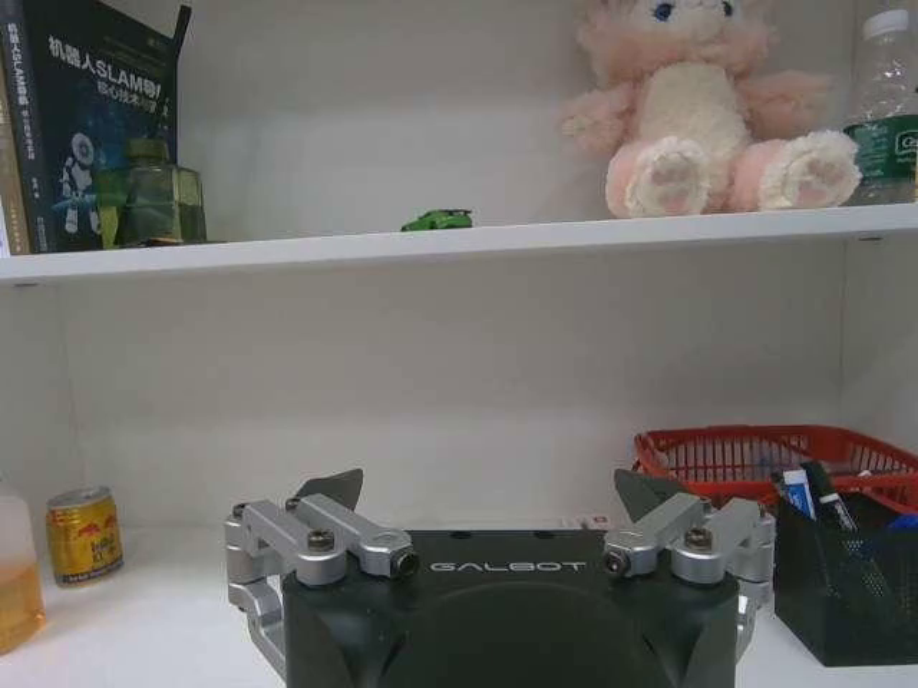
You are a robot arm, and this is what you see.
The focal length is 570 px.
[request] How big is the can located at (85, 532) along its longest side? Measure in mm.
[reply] approx. 96 mm
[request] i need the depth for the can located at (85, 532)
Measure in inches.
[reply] approx. 23.3 in
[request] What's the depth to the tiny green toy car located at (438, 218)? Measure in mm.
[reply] approx. 493 mm
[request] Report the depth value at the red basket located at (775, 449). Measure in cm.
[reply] approx. 65.7 cm
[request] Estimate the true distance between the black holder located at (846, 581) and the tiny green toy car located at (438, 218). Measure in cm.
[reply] approx. 42.7 cm
